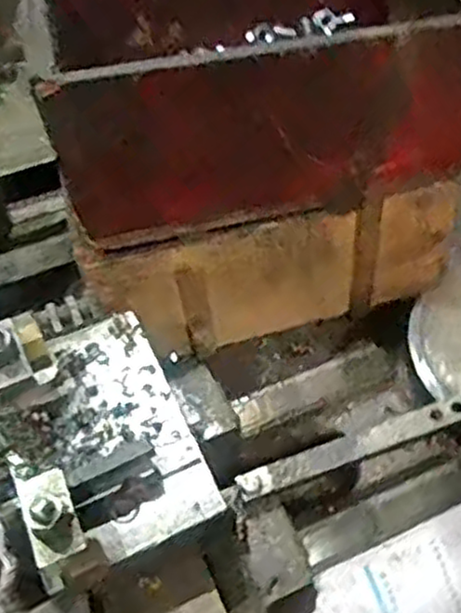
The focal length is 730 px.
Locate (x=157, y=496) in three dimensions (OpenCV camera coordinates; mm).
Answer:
(-45, 119, 454)

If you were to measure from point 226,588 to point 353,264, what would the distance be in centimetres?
35.8

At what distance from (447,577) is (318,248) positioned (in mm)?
312

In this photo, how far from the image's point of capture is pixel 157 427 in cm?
48.6

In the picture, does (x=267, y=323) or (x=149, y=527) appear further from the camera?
(x=267, y=323)

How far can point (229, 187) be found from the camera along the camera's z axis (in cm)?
61.4

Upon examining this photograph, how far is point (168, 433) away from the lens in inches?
18.91

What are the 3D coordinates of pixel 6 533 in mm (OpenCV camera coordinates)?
(-125, 127, 414)

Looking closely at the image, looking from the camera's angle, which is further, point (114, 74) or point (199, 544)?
point (114, 74)

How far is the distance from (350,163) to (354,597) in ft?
1.173

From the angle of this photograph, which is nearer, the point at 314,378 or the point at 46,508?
the point at 46,508

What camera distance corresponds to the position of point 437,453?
549mm

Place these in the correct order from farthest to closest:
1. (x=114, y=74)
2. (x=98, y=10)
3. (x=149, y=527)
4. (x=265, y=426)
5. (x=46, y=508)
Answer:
(x=98, y=10)
(x=265, y=426)
(x=114, y=74)
(x=149, y=527)
(x=46, y=508)

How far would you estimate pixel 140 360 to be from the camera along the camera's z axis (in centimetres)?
52.0

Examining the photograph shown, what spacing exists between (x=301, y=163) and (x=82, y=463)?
30.4 centimetres

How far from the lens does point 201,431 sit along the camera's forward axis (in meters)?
0.542

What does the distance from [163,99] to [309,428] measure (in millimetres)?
275

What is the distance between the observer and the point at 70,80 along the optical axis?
0.512m

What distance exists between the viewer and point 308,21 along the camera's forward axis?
747 mm

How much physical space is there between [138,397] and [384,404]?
0.207m

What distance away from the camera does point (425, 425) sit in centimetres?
50.9

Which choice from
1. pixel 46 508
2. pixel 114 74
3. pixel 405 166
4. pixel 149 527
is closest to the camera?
pixel 46 508

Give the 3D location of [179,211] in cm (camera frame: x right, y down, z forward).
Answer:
(-4.1, -7.8, 61.5)
